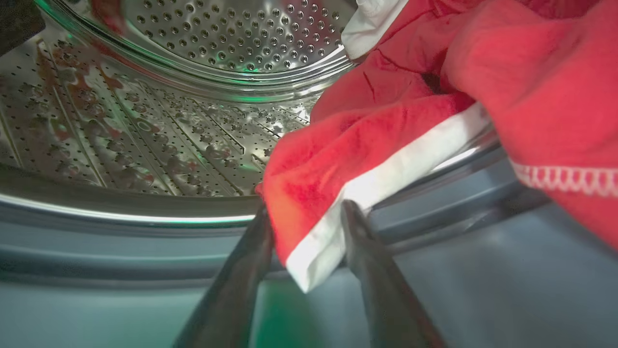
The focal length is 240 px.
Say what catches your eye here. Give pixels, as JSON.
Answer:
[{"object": "clothes", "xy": [386, 130]}]

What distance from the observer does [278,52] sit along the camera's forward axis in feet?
1.037

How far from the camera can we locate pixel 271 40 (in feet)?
1.007
